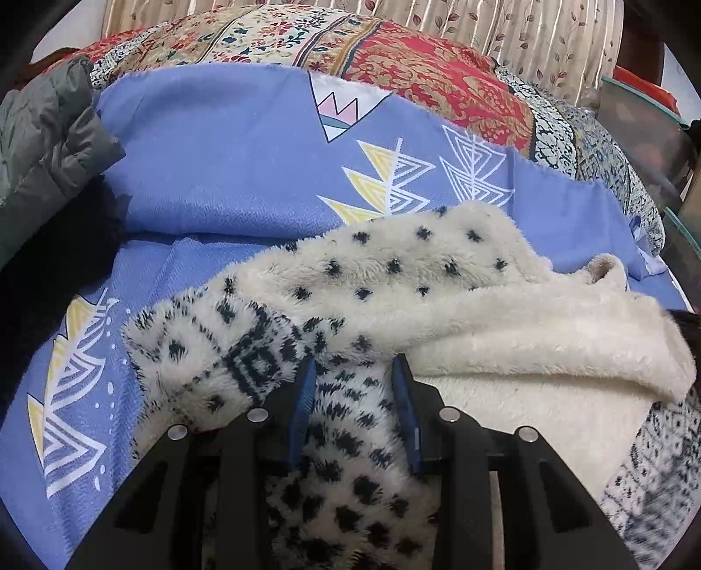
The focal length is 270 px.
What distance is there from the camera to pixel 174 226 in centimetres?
15.1

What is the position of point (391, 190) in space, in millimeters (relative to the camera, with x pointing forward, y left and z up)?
(198, -32, 85)

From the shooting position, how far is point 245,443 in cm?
6.3

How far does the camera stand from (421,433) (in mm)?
71

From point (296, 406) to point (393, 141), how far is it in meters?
0.224

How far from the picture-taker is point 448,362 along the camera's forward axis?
102 mm

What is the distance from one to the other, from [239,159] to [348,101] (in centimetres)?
11.7

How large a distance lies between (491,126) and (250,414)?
327mm

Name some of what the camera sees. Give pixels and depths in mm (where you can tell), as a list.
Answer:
- grey-green padded jacket (40, 140)
- cream fleece garment (394, 281): 117 mm
- blue bedspread (228, 176): 164 mm

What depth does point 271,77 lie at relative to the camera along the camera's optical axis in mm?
187

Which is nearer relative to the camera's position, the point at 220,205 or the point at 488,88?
the point at 220,205

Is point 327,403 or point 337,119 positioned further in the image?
point 337,119

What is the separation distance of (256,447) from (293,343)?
4.7 cm

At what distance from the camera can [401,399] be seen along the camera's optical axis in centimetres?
9.0

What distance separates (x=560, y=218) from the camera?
21.6 centimetres

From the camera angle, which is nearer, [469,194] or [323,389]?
[323,389]

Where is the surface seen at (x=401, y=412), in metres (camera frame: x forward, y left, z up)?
(0.088, -0.017, -0.040)

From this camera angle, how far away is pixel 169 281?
0.133 m
